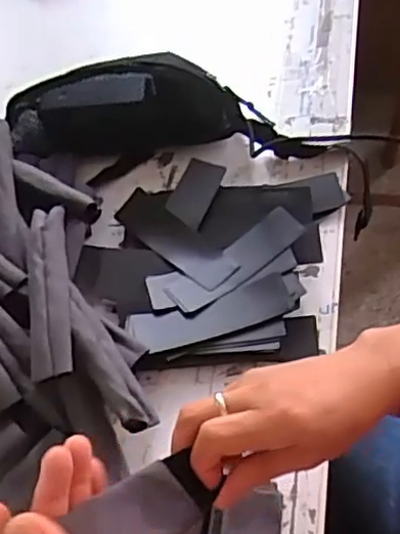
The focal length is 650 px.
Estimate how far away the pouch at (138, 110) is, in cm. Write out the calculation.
Edges: (7, 123), (232, 94)
Physical size ≈ 26.6 cm
Size in pixels = √((232 - 7)² + (123 - 94)²) = 227 px
Depth = focal length × physical size / size in pixels = 650 × 26.6 / 227 = 76.2 cm
